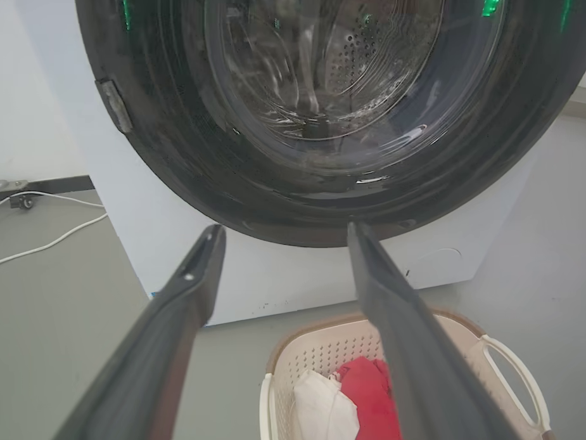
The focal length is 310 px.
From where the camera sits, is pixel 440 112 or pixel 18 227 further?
pixel 18 227

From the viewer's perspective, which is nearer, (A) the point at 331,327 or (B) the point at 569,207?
(A) the point at 331,327

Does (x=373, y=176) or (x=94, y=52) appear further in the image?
(x=373, y=176)

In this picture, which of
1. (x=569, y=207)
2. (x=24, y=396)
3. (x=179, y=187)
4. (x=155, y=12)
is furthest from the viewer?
(x=569, y=207)

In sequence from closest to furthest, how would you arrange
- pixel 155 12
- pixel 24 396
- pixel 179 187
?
1. pixel 155 12
2. pixel 179 187
3. pixel 24 396

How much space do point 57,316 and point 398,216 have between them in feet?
2.358

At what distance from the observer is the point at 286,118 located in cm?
39.5

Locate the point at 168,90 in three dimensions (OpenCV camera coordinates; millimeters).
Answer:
(-118, -124, 293)

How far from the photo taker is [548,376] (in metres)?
0.503

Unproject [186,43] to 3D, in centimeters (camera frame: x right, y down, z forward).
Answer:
(-9.9, -16.4, 28.2)

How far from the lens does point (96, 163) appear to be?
34.3cm

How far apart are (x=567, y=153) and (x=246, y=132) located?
1249 millimetres

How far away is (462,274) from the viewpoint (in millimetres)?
625

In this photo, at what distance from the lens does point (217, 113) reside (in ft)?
1.085

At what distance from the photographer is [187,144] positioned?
32.6 cm

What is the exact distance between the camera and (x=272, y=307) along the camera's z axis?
58.9 cm

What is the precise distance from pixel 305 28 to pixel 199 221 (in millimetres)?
272

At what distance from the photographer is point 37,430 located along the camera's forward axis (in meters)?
0.490

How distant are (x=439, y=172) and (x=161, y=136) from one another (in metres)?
0.339

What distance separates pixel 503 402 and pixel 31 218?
121.4 centimetres

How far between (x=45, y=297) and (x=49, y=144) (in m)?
0.489

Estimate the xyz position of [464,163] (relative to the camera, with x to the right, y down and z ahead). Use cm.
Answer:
(22.2, -7.3, 39.6)

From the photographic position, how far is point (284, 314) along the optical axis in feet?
2.060
